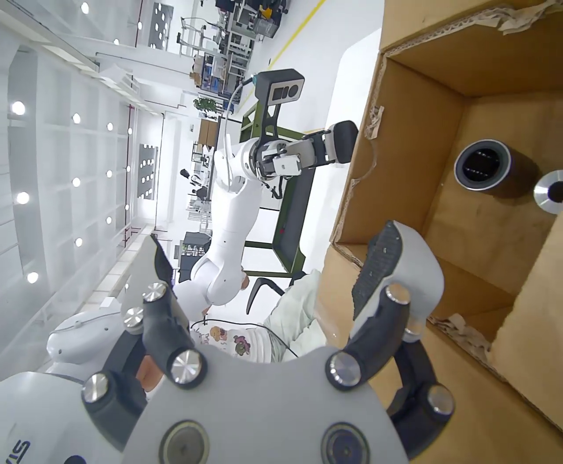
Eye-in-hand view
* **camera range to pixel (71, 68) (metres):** 3.97
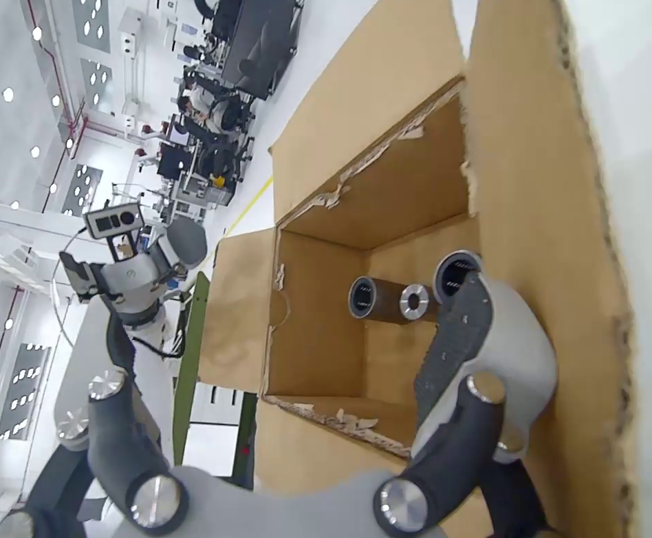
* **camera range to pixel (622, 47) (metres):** 0.27
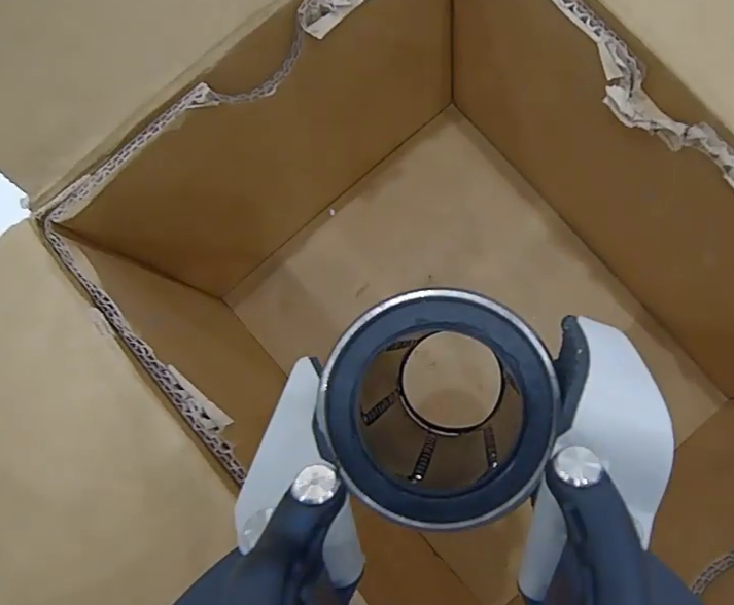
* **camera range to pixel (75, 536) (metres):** 0.19
